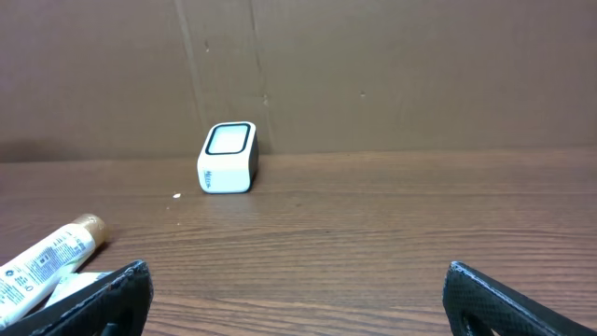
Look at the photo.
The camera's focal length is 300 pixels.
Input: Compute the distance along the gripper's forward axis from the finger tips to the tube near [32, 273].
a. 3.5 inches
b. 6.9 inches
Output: b
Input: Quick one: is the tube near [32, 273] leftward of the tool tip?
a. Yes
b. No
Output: a
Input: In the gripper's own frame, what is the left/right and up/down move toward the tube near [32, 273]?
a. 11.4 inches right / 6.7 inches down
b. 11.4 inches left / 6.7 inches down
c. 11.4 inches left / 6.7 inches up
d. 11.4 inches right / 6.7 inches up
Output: b
